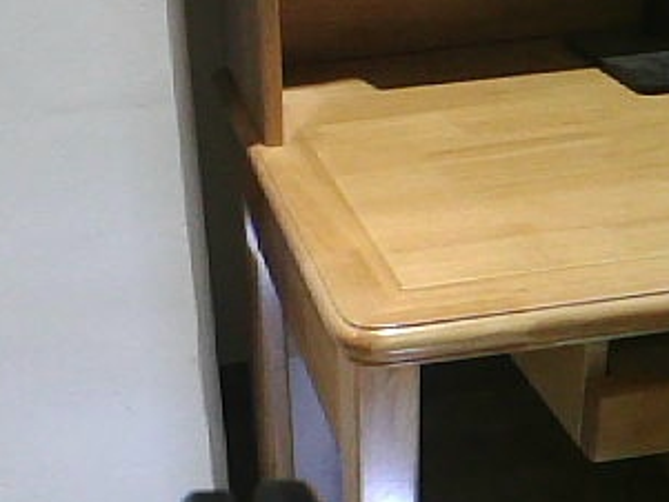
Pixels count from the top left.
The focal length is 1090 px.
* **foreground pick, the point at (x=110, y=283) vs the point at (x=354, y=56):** The point at (x=110, y=283).
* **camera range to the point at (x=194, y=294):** 858 mm.
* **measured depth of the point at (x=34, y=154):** 788 mm.
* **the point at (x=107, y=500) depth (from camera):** 917 mm.
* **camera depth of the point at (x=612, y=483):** 1593 mm.
